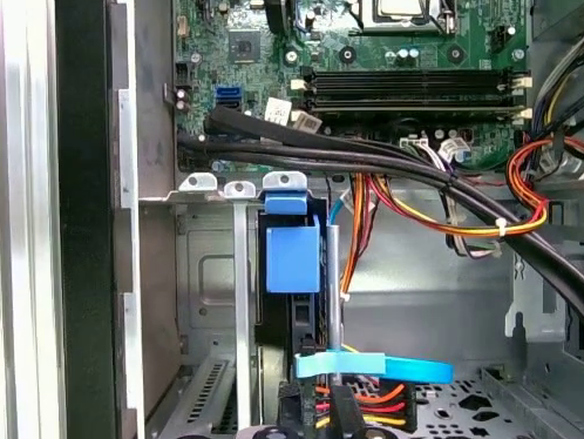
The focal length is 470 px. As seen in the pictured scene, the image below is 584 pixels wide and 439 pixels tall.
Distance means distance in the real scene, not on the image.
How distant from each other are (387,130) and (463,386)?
184mm

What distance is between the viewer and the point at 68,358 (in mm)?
167

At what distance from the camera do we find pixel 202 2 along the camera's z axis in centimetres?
31.6

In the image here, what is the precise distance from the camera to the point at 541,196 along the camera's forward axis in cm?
29.9

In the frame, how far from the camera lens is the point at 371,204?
27.3 centimetres

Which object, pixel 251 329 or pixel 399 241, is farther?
pixel 399 241

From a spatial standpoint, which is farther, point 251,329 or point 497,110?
point 497,110

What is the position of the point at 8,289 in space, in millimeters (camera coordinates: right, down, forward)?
(-212, 52, 343)

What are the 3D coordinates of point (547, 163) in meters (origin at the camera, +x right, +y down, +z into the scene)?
(0.166, -0.036, 0.301)

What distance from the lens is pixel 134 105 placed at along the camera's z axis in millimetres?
173

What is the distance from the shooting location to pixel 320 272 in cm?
19.1

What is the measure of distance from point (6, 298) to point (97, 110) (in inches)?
9.80

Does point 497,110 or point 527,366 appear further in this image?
point 527,366

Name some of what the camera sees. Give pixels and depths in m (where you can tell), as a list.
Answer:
- red-yellow power plug (392, 409): 0.191 m
- blue bracket (293, 252): 0.182 m
- light-blue data cable (373, 367)

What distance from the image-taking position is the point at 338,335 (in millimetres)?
195

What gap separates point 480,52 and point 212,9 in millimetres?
187

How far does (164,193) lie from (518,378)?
0.280m

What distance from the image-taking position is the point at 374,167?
258mm
